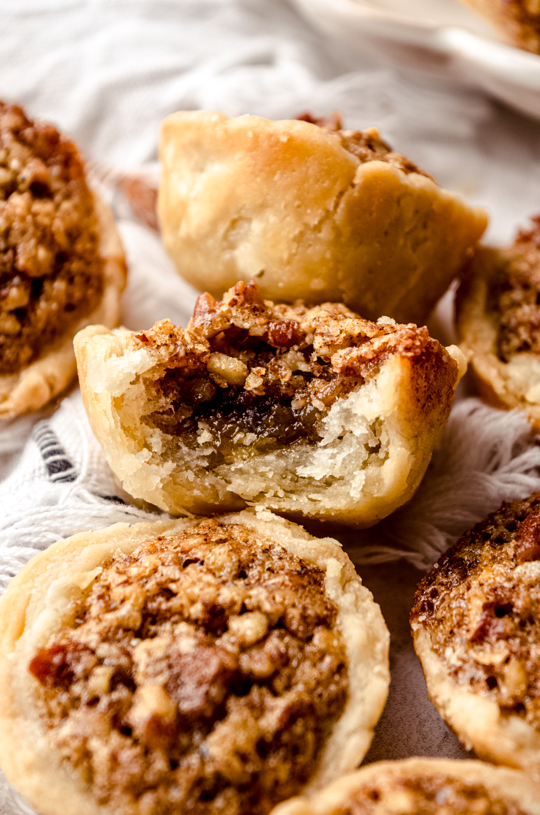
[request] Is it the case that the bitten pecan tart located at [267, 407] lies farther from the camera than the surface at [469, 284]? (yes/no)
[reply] no
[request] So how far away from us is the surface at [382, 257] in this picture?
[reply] about 0.163 metres
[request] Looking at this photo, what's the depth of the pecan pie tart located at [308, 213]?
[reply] about 0.157 metres
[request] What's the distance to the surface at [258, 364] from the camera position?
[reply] about 0.150 metres
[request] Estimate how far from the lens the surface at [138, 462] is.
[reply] about 0.146 metres
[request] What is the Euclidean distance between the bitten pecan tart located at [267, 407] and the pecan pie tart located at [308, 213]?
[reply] about 0.030 metres
